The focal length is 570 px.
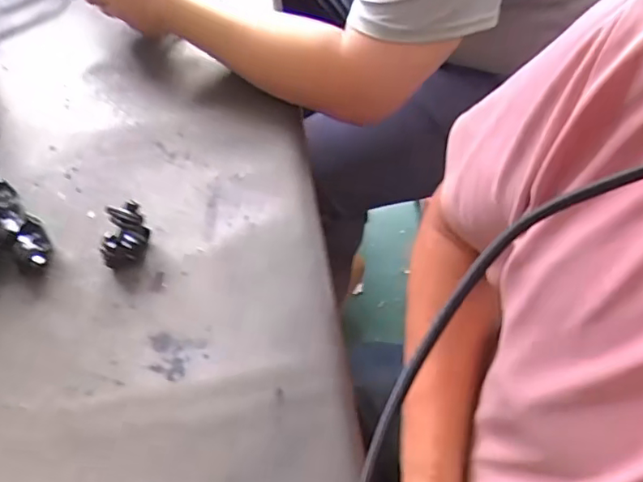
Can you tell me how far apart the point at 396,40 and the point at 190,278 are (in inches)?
12.61

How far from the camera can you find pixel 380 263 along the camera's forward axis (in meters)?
1.39

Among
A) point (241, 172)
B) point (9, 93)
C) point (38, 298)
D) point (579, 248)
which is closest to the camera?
point (579, 248)

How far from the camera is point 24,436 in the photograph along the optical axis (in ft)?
1.66

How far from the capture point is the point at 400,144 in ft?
2.50

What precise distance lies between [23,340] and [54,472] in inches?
5.24

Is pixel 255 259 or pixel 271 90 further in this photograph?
pixel 271 90

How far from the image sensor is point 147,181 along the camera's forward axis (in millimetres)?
642

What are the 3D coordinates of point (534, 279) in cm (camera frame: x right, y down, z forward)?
(11.4, 2.0, 30.5)

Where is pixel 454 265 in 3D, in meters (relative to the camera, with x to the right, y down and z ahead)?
(0.104, 0.019, 0.449)

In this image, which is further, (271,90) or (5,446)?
(271,90)

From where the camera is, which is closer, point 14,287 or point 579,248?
point 579,248

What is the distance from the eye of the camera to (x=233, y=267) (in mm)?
569

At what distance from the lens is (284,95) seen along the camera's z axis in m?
0.68

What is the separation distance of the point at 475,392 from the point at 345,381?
0.12 m

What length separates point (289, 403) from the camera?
0.51m

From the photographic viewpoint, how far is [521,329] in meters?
0.33

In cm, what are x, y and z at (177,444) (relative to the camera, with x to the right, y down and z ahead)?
(-12.5, 17.6, 48.7)

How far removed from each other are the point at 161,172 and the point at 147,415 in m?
0.27

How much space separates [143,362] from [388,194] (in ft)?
1.50

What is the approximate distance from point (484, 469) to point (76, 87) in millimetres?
631

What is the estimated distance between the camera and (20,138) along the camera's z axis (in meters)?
0.68

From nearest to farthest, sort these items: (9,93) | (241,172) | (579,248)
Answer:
(579,248)
(241,172)
(9,93)
